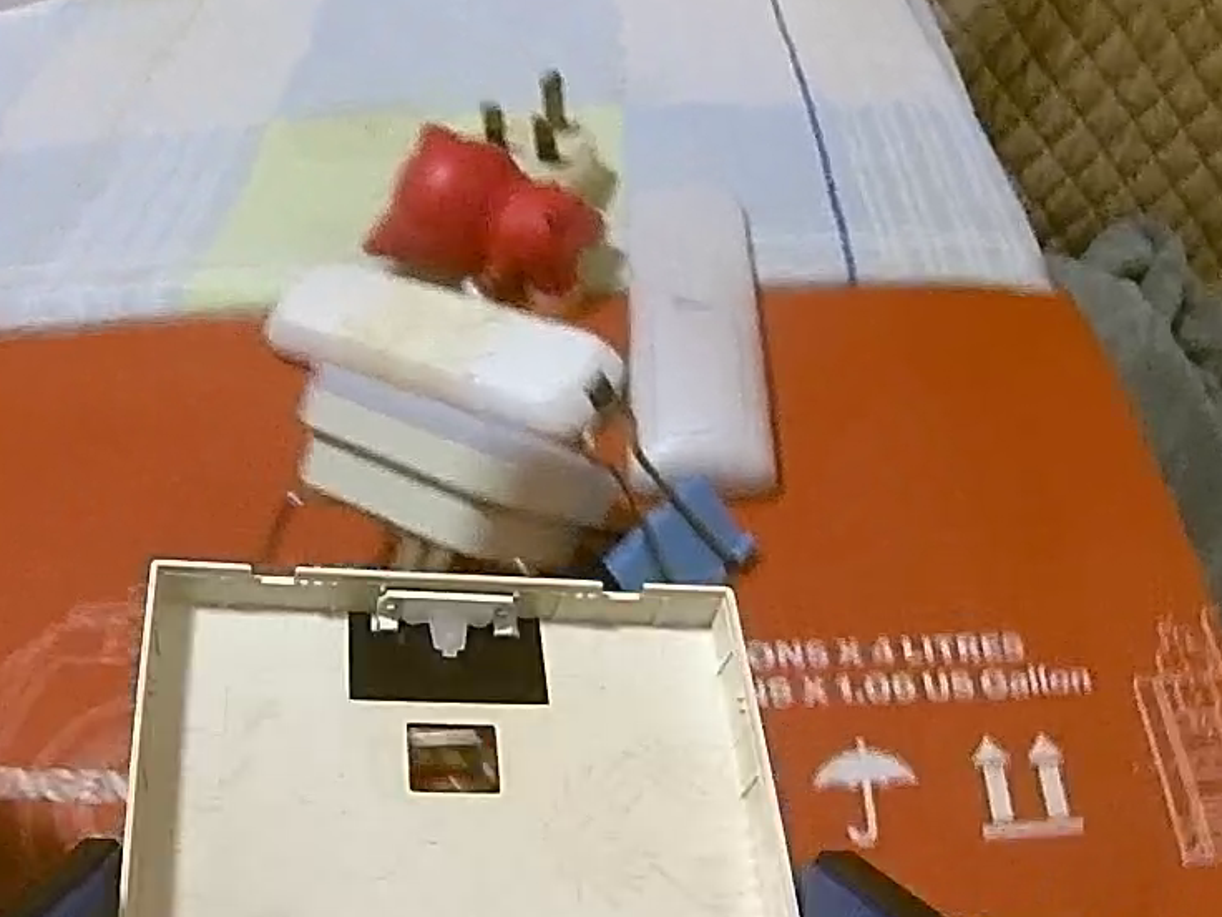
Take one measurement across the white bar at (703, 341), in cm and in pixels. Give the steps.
Actual size ~ 4.0 cm
Edges: (628, 350), (762, 334)
Apparent size = sqrt((762 - 628)**2 + (350 - 334)**2) = 135 px
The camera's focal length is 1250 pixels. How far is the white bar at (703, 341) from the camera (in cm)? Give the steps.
Distance = focal length * actual size / apparent size = 1250 * 4.0 / 135 = 37.0 cm
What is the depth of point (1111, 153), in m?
0.71
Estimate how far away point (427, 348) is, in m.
0.36
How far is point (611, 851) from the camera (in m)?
0.14
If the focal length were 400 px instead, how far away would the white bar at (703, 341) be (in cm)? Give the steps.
Distance = focal length * actual size / apparent size = 400 * 4.0 / 135 = 11.9 cm
